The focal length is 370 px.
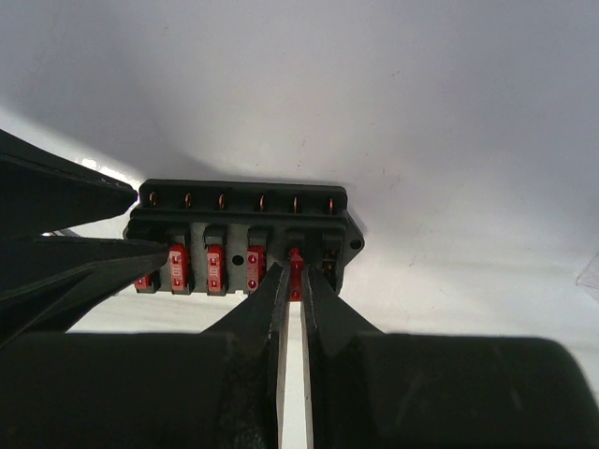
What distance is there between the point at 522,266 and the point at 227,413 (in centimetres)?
19.5

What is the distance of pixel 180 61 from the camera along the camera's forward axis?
14.8 centimetres

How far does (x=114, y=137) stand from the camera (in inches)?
6.38

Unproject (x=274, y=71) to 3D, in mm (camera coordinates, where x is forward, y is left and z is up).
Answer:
(149, 11, 63)

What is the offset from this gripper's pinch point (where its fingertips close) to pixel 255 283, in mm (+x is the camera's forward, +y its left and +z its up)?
(3, 14, -6)

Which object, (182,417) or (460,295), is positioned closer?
(182,417)

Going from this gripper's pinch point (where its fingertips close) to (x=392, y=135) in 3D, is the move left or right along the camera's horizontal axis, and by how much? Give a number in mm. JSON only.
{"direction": "right", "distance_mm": 45}

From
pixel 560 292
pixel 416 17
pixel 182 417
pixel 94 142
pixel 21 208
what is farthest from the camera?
pixel 560 292

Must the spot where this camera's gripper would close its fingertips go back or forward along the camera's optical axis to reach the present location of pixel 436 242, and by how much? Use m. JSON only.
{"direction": "forward", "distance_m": 0.033}

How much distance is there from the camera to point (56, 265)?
86 millimetres

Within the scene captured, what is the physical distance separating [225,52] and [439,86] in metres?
0.088

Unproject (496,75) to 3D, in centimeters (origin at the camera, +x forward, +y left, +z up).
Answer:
(14.6, -7.8, 6.1)

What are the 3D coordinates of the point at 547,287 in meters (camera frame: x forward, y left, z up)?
(0.193, -0.130, -0.032)

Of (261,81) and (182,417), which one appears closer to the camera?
(182,417)

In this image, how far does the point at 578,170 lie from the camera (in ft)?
0.532

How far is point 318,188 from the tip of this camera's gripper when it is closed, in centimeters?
3.7

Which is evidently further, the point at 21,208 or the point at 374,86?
the point at 374,86

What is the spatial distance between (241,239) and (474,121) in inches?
4.32

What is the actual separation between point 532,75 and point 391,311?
12.9cm

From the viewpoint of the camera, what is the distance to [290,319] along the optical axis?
9.8 centimetres

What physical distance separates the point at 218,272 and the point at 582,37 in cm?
16.7

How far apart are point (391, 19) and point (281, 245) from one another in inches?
3.83

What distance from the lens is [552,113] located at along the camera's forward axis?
15.1 centimetres

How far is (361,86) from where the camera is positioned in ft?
0.492

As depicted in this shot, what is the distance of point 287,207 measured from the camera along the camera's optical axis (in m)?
0.155

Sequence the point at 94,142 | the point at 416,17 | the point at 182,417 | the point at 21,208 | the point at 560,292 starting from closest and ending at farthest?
the point at 182,417 → the point at 21,208 → the point at 416,17 → the point at 94,142 → the point at 560,292

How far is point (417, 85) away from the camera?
14.9 cm
